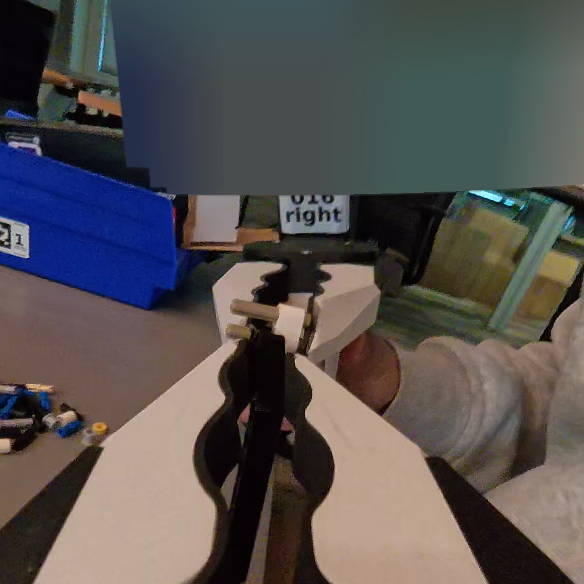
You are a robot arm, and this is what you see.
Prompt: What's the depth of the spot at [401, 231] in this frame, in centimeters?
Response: Approximately 239.9cm.

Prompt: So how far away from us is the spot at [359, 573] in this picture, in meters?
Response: 0.065m from the camera.

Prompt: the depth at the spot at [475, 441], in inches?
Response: That's 12.2in.

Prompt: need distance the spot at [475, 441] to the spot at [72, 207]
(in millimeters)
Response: Close to 360mm.

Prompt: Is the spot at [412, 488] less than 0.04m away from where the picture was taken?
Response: no

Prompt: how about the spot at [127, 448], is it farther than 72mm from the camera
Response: yes

